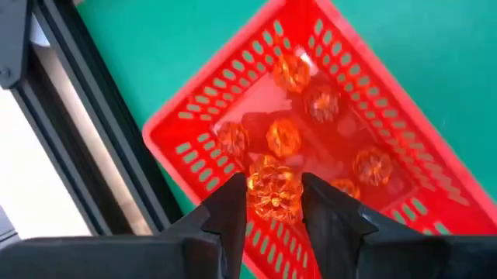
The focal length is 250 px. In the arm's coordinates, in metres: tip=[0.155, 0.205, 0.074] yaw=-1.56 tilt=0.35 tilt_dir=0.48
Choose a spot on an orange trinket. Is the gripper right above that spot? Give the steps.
Orange trinket: pixel (285, 136)
Going straight down, the gripper lands at: (280, 167)
Error right in the picture ≈ 0.003 m
Error up in the picture ≈ 0.021 m
Picture right, in the arm's axes = (cos(yaw), sin(yaw)) = (cos(-1.56), sin(-1.56)) = (0.011, -1.000)
Picture up, in the arm's axes = (-sin(yaw), cos(yaw)) = (1.000, 0.011)
Move = error right × picture right + error up × picture up = 0.003 × (0.011, -1.000) + 0.021 × (1.000, 0.011) = (0.021, -0.003) m
Target = tip + move = (0.155, 0.205) + (0.021, -0.003) = (0.176, 0.202) m
Distance to move = √(0.021² + (-0.003)²) = 0.021 m
Lined up (within 0.02 m)? 0.021 ≥ 0.02, so no
